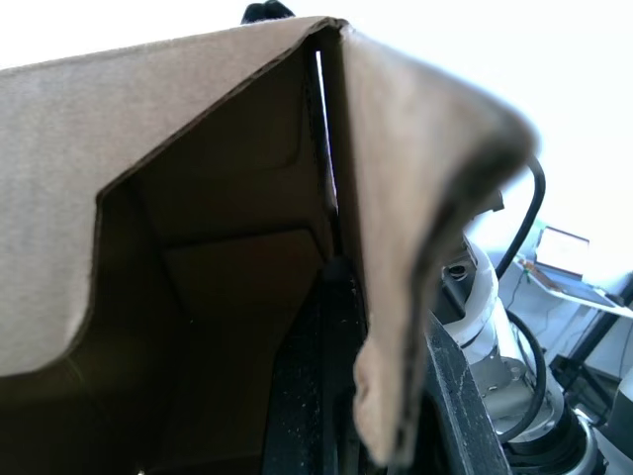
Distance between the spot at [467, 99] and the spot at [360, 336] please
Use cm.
4
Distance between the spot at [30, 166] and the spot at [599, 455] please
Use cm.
34
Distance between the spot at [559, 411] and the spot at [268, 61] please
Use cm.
29
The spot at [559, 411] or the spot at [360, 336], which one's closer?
spot at [360, 336]
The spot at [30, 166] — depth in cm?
5
